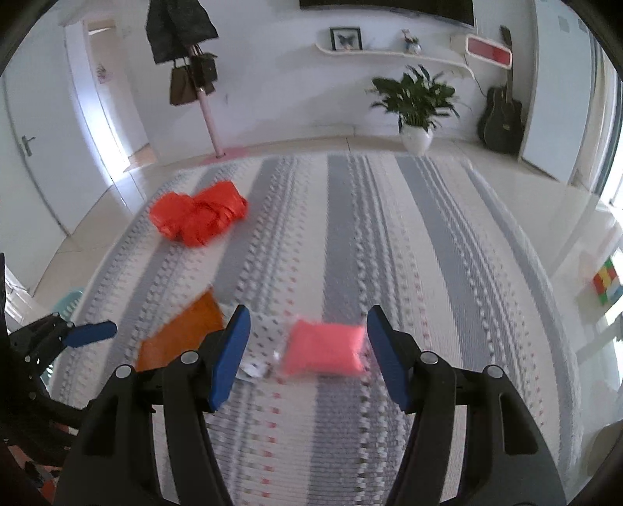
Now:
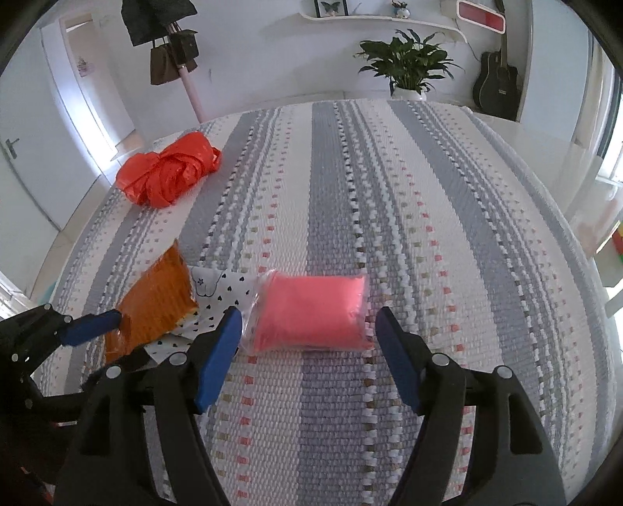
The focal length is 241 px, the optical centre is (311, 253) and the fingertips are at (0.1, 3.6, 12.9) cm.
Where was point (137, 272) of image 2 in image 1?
[175, 305]
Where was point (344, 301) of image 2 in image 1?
[350, 341]
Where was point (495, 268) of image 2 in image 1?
[468, 317]
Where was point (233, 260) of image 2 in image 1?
[264, 304]
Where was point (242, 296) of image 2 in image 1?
[273, 334]
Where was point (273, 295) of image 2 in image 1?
[297, 334]
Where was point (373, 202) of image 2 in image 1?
[375, 263]
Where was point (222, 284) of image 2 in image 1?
[255, 323]
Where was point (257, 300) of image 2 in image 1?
[285, 337]
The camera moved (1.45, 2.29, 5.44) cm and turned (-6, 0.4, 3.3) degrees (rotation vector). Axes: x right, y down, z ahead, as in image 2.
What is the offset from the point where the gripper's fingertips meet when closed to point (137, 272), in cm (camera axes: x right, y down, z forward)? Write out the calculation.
In image 1: (175, 305)
Lens distortion: too large to triangulate
Depth: about 18.8 cm
Right of the camera: about -16.8 cm
Down from the camera: about 1.9 cm
From the fingertips = (right, down, depth) - fingertips = (-16.8, 1.9, 18.8) - (0.1, 3.6, 12.9) = (-16.9, -1.7, 5.9) cm
Is that point where the fingertips would close? no
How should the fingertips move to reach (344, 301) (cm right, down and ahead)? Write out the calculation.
In image 1: (350, 341)
Lens distortion: too large to triangulate
Depth: about 12.7 cm
Right of the camera = (x - centre x) * depth / focal length = (344 - 311) * 12.7 / 241 = 1.7 cm
Down from the camera = (y - centre y) * depth / focal length = (301 - 253) * 12.7 / 241 = 2.5 cm
From the fingertips = (right, down, depth) - fingertips = (1.7, 2.5, 12.7) - (0.1, 3.6, 12.9) = (1.6, -1.1, -0.2) cm
Is that point where the fingertips would close? maybe
